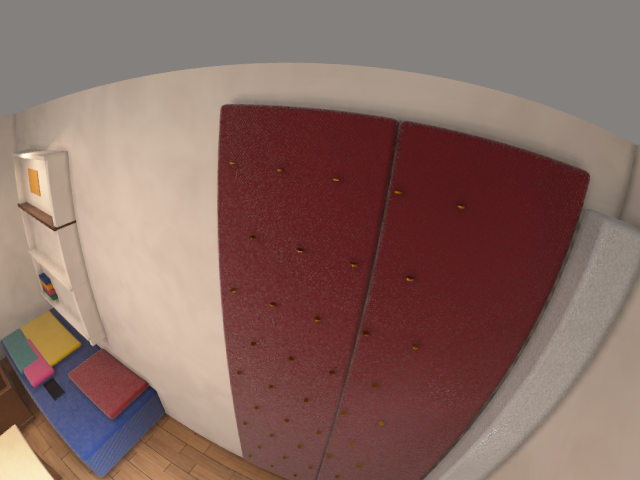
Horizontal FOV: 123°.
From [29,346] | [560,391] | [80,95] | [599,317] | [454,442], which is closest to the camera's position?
[599,317]

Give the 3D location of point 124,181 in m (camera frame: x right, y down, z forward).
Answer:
(-1.021, -0.305, 1.304)

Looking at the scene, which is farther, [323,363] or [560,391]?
[323,363]

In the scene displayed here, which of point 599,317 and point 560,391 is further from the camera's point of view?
point 560,391

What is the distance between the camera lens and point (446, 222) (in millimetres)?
789

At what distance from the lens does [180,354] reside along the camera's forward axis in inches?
64.73

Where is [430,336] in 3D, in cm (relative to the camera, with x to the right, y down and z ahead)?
(37.4, 32.7, 92.6)

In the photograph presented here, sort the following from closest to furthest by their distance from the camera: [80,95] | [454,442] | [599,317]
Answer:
[599,317]
[454,442]
[80,95]

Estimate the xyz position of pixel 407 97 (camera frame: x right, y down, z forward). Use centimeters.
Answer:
(25.3, -41.2, 76.9)

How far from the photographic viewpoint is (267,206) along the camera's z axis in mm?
971

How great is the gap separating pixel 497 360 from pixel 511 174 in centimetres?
64.2

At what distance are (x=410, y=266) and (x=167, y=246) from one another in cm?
111.8

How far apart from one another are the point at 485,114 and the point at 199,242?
3.902 feet

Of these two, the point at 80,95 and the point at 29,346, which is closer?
the point at 80,95

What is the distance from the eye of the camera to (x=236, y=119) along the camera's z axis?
90.0cm

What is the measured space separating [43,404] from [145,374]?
1.107 metres

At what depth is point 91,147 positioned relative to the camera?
4.394ft

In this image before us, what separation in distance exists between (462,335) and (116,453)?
265.3 centimetres

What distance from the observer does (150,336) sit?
1722 mm

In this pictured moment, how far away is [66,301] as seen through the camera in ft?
6.800

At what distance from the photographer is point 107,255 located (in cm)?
160.3

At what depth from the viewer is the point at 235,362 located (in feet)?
4.386

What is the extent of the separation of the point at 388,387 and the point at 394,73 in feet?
3.664
